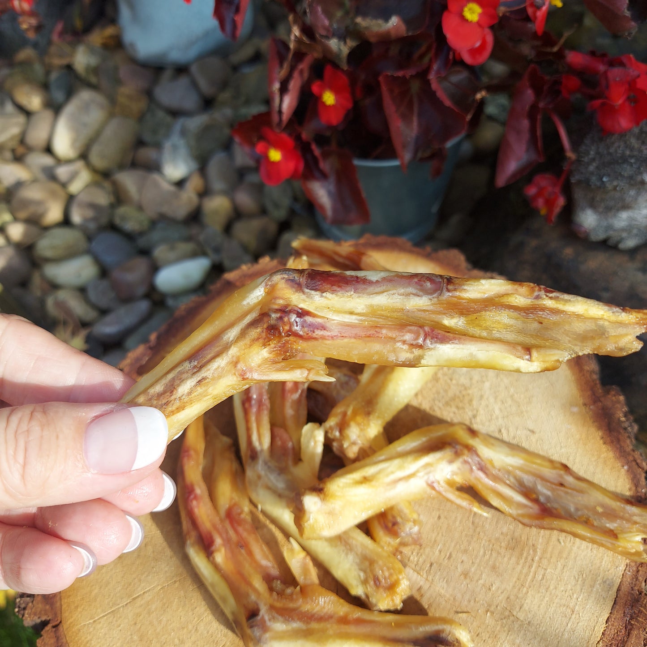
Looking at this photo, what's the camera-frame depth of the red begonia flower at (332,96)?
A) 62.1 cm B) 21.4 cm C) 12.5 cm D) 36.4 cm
D
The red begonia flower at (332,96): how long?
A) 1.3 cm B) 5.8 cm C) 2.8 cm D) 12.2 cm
C
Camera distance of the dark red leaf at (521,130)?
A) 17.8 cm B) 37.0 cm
B
